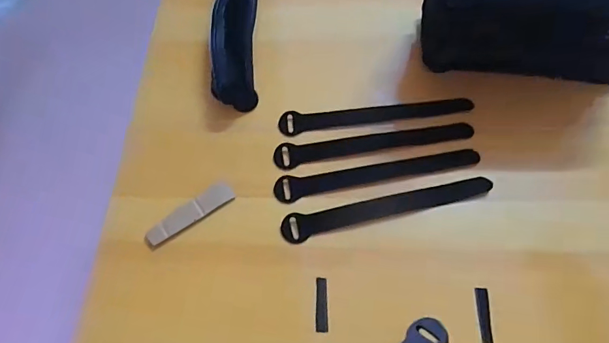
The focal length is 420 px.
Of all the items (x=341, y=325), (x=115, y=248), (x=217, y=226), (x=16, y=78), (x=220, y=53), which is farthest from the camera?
(x=16, y=78)

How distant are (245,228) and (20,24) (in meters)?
1.243

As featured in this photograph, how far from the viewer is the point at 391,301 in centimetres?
53.3

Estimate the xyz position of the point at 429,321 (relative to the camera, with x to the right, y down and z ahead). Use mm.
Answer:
(92, 111, 312)

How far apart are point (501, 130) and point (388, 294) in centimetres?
25.3

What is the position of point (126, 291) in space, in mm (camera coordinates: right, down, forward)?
(-174, 117, 405)

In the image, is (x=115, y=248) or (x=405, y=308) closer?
(x=115, y=248)

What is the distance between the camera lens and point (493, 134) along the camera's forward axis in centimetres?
54.5

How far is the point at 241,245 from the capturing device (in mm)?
503

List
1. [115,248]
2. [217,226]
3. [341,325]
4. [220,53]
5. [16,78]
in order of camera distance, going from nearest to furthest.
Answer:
[115,248], [220,53], [217,226], [341,325], [16,78]

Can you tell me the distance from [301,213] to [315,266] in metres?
0.170

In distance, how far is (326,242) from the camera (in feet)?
1.773

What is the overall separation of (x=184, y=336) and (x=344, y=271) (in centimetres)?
21.0

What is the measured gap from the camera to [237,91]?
0.436 meters

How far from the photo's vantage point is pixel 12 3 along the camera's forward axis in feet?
4.101

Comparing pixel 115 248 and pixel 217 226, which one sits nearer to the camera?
pixel 115 248

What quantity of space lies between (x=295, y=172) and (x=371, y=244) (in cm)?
18.4

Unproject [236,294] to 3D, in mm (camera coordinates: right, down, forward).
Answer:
(-82, 148, 500)

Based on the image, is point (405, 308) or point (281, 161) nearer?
point (281, 161)

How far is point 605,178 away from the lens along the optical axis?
17.53 inches

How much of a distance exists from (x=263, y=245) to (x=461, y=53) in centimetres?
31.2

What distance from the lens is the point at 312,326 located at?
0.532 m

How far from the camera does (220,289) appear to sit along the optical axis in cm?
48.9
